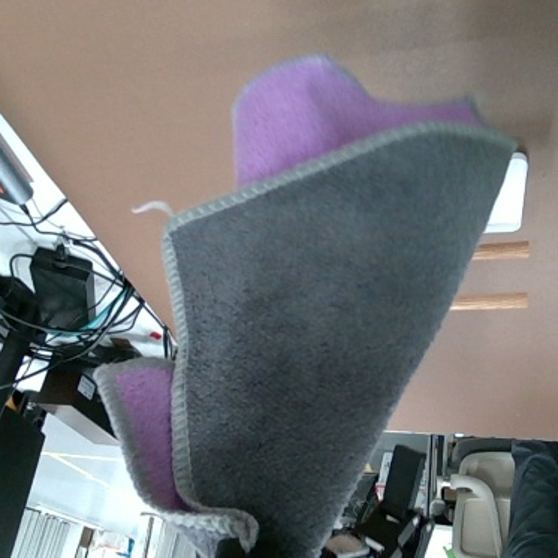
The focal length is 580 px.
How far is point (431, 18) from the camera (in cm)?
43.6
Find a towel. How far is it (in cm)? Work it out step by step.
Location: (322, 325)
Opposite edges: (174, 521), (394, 104)
Size in the image = sqrt((394 - 174)**2 + (521 - 104)**2) = 471 px
True size ~ 13.9 cm
Depth = focal length * true size / size in the image = 580 * 13.9 / 471 = 17.1 cm
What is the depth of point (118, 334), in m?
1.019
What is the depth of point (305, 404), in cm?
16.8
